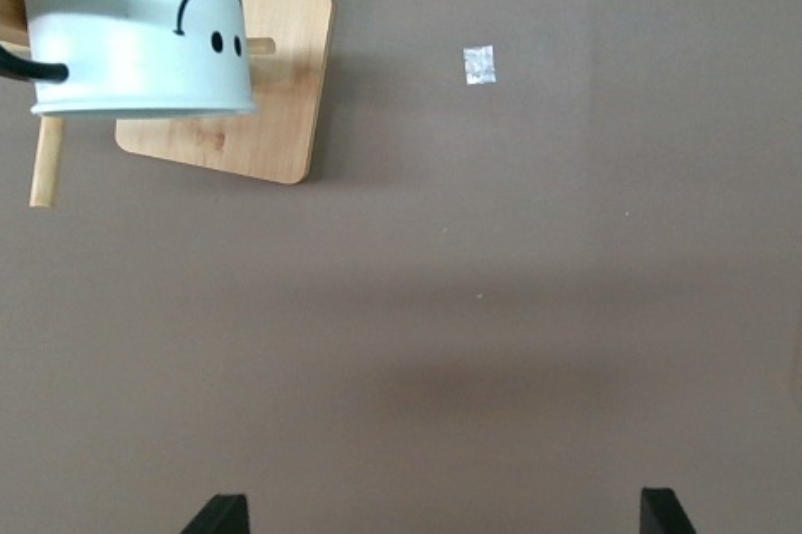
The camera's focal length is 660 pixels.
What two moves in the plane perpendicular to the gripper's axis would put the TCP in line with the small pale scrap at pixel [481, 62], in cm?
right: 0.2 centimetres, up: 18.7 centimetres
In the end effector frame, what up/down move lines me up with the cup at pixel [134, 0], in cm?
up: 15.6 centimetres
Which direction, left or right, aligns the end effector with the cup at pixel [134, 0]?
left
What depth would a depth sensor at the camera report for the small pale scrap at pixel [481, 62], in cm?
54.7 centimetres
